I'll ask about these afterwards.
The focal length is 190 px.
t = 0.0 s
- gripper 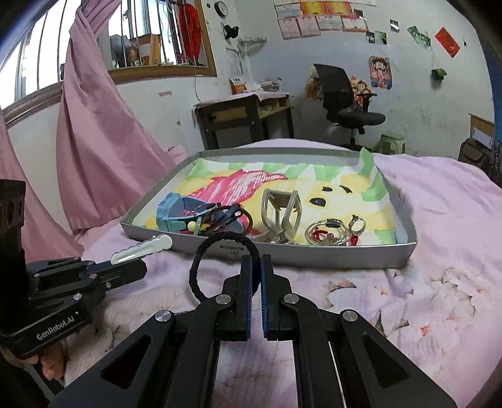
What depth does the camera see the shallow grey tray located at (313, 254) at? 6.2 in.
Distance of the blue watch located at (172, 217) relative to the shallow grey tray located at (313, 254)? 6.5 in.
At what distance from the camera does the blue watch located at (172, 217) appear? 8.6 in.
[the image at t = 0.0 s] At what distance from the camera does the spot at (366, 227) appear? 7.8 in.
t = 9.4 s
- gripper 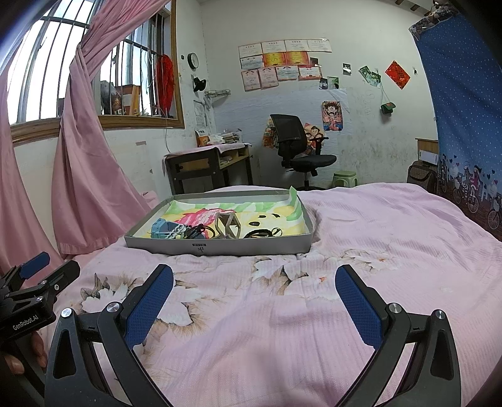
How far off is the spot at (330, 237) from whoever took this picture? 13.0 in.
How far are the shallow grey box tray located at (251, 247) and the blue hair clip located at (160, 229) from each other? 7.1 in.
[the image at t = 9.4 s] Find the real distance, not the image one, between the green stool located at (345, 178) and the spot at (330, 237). 72.0 in.
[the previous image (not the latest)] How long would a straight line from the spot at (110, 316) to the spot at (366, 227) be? 10.8 in.
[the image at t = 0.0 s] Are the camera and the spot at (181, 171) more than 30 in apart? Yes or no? No.
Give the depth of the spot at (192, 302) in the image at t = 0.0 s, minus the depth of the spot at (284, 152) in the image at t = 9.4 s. -66.2 in.
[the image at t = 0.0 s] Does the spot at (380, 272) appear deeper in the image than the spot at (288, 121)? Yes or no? No.
